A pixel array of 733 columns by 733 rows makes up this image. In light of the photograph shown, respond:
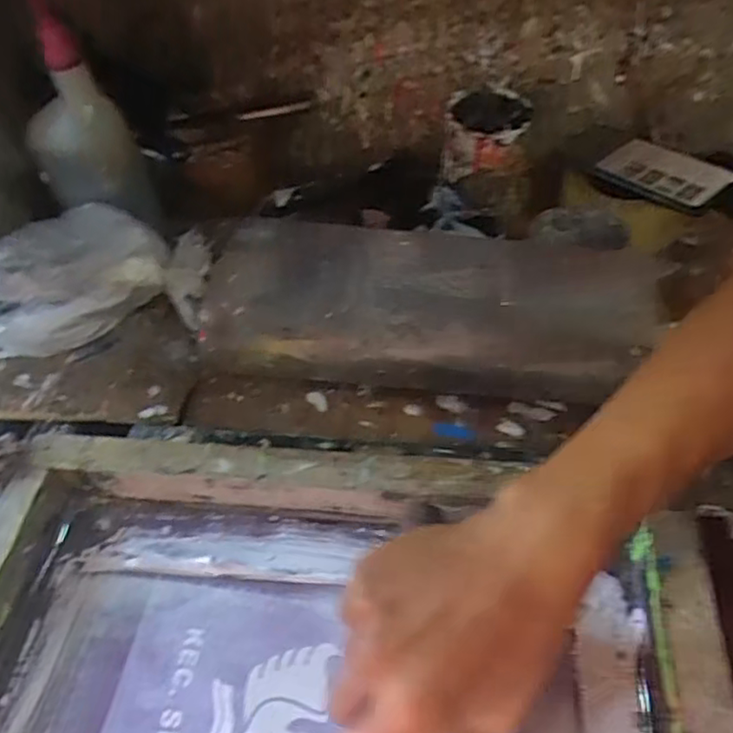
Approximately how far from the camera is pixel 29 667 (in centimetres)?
38.0

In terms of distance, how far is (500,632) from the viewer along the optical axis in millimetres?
256

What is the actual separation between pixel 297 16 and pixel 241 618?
1.890 feet

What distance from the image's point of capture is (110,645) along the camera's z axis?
1.276 feet

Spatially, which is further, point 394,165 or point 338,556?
point 394,165

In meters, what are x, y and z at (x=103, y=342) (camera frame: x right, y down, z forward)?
(-0.243, -0.022, 0.575)

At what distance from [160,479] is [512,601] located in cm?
27.2

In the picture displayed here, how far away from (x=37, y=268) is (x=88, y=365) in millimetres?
93

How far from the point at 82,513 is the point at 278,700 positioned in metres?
0.205

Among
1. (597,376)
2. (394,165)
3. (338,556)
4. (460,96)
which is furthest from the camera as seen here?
(394,165)

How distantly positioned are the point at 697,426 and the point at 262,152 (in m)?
0.548

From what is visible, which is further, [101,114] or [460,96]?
[460,96]

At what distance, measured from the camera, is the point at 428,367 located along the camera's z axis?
1.616 ft

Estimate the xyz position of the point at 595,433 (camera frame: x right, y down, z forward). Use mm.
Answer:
(107, 32, 304)

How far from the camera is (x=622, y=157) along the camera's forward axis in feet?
2.066

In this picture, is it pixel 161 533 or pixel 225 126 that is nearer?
pixel 161 533

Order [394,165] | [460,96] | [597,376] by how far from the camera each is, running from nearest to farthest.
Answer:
[597,376], [460,96], [394,165]

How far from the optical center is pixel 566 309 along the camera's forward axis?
489 mm

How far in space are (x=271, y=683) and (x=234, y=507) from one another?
0.417ft

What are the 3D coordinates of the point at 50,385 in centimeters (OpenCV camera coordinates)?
(-28.3, 1.7, 55.2)

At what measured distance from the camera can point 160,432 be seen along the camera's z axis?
1.690 feet

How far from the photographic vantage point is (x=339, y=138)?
0.736 metres

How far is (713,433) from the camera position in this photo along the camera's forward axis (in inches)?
12.08
